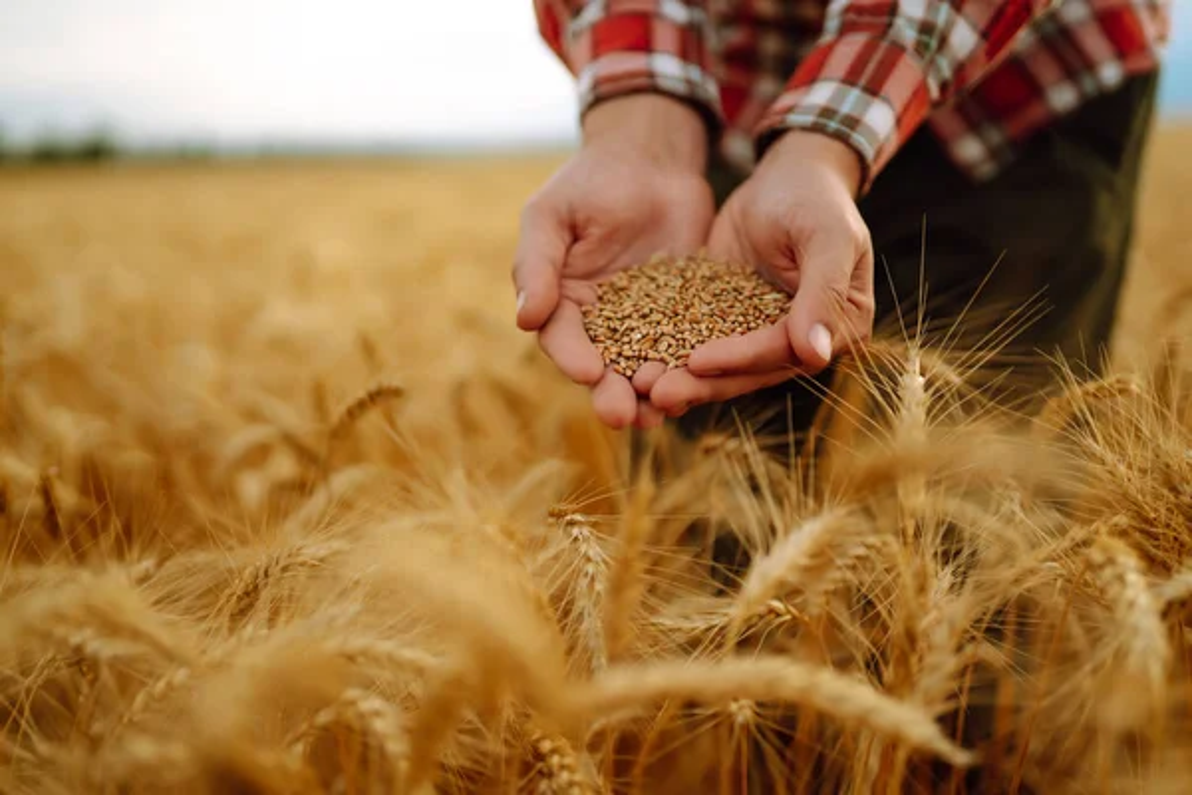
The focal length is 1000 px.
Distance between the wheat ear @ [769, 688] and the pile of wheat grain @ [676, 311] please
A) 1991 millimetres
B) 217 millimetres
C) 952 millimetres
D) 455 millimetres
-> B) 217 millimetres
Depth-wise, which is further back, the wheat ear @ [769, 688] or the pile of wheat grain @ [676, 311]?
A) the wheat ear
B) the pile of wheat grain
-> B) the pile of wheat grain
Next: pixel [525, 662] or pixel [962, 269], which is closer to the camera?
A) pixel [525, 662]
B) pixel [962, 269]
-> A) pixel [525, 662]
Now find how far pixel [1030, 255] is from pixel [962, 269].
A) 20 millimetres
B) 32 millimetres
-> B) 32 millimetres
What is the distance between the camera and pixel [1079, 165]?
A) 724 millimetres
B) 339 millimetres
C) 495 millimetres
-> C) 495 millimetres
How far away from the viewer does pixel [1030, 255] sit?
A) 240 millimetres
B) 117 millimetres
C) 491 millimetres
D) 1007 millimetres
-> C) 491 millimetres
